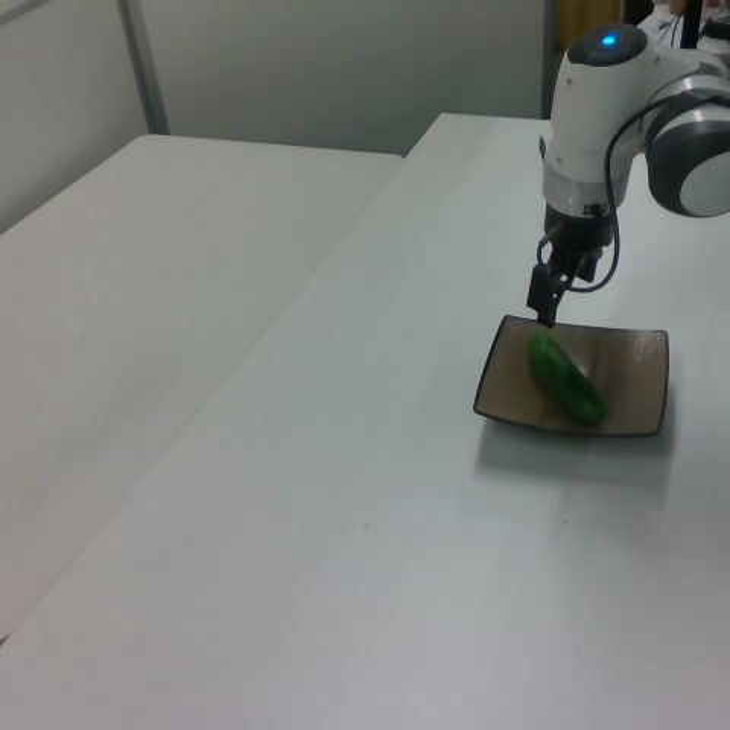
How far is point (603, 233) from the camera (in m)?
1.00
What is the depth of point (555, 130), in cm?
91.4
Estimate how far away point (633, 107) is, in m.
0.87
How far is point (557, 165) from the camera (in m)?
0.94
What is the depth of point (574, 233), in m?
0.99
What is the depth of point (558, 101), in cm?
89.1
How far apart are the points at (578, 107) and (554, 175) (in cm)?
9.2
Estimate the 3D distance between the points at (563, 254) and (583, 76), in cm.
22.2
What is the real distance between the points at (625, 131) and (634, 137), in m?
0.03
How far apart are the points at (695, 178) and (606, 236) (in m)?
0.19
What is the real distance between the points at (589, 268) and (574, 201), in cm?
19.0
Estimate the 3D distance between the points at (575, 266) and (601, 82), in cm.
24.5
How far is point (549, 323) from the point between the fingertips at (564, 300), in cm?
4.9
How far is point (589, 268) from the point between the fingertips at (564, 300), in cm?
5.0
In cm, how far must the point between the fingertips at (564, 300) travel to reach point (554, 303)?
7.3
